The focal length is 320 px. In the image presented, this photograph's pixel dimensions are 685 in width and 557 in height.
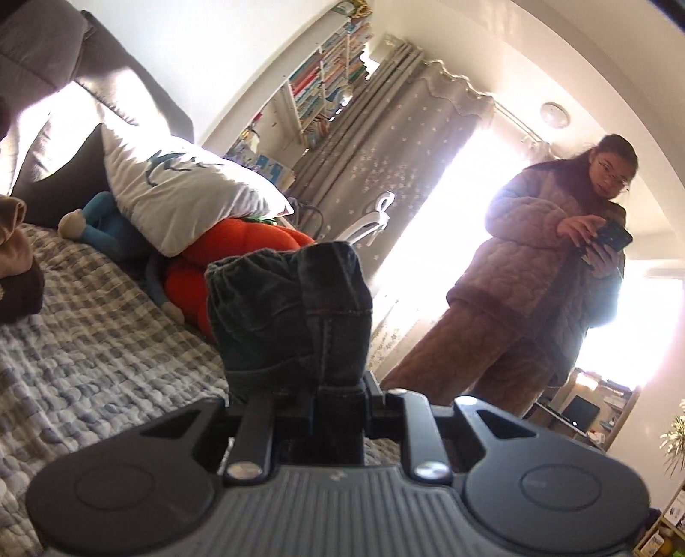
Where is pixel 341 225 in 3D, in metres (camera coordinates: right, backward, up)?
(0.026, -2.126, 0.520)

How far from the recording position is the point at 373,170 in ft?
6.99

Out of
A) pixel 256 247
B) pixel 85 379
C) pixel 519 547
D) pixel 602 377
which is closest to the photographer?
pixel 519 547

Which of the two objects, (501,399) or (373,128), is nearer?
(501,399)

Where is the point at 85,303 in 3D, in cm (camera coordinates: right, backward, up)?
(-36.6, -35.9, -0.1)

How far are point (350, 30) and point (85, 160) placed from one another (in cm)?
164.1

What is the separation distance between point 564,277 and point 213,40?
1335mm

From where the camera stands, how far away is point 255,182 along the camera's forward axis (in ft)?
2.11

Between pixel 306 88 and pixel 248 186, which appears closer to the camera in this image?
pixel 248 186

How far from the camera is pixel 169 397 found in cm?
33.1

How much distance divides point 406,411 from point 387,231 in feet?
7.05

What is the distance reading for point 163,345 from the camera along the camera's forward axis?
0.42m

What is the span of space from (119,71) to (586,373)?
129.86 inches

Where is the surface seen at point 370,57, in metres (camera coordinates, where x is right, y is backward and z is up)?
(0.281, -2.074, 2.034)

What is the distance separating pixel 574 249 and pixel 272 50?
1464 mm

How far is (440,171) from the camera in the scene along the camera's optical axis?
2103 millimetres

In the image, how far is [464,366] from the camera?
71.0 centimetres

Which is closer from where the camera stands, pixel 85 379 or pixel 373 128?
pixel 85 379

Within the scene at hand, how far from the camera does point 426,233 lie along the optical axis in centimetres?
216.1

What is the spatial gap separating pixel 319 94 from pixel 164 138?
1423mm

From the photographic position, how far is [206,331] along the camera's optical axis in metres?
0.52

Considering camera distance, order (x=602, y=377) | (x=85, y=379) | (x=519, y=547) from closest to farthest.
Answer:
(x=519, y=547) < (x=85, y=379) < (x=602, y=377)

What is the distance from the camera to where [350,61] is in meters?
1.68
